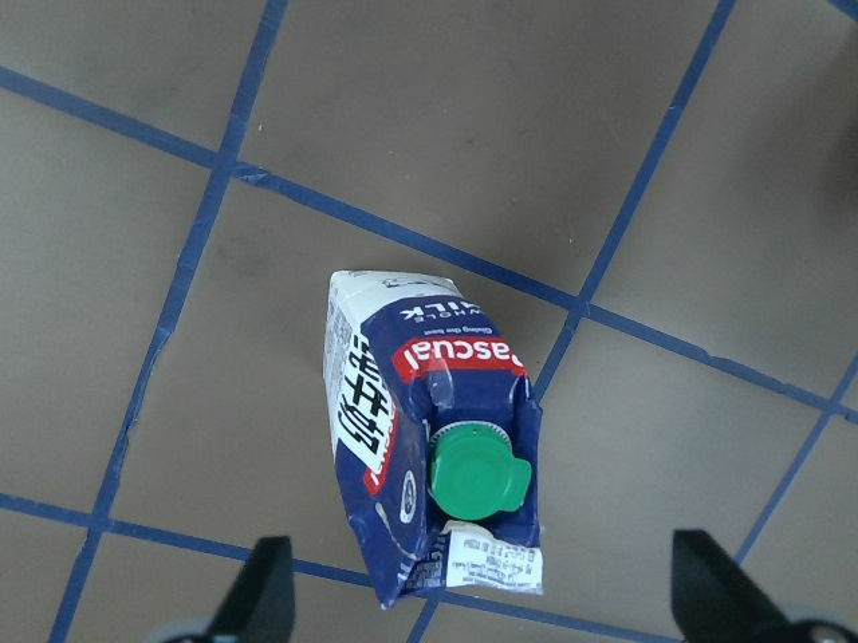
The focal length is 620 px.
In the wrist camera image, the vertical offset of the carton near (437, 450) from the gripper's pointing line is 0.009 meters up.
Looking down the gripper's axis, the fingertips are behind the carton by 0.051 meters.
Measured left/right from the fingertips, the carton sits 0.010 meters to the left.
